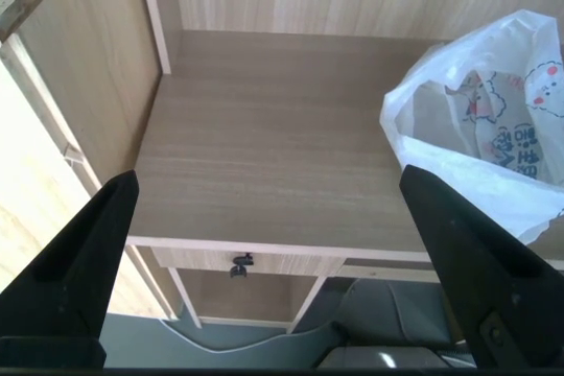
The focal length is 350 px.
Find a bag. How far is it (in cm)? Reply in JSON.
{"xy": [488, 115], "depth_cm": 54.8}
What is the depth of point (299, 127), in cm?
56.1
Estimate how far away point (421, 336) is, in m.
1.047
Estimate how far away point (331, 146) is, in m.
0.539
